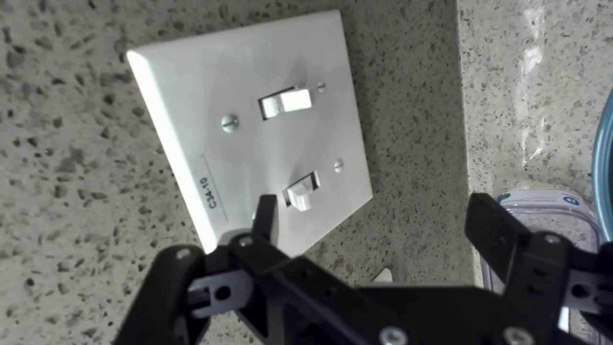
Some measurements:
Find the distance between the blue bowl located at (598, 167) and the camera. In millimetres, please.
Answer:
174 mm.
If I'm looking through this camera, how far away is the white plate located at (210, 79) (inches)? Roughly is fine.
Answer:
6 in.
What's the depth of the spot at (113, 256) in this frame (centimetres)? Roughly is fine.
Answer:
12 cm.
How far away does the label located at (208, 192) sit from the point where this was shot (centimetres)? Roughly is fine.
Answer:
14 cm.
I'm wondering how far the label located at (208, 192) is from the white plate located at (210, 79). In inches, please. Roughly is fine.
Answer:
2 in.
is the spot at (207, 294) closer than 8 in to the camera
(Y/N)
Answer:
Y.
